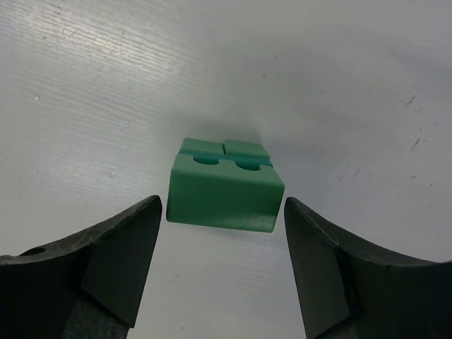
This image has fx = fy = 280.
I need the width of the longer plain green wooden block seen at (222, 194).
around 0.038m
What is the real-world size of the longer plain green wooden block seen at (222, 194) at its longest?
around 0.057m
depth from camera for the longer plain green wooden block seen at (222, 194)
around 0.141m
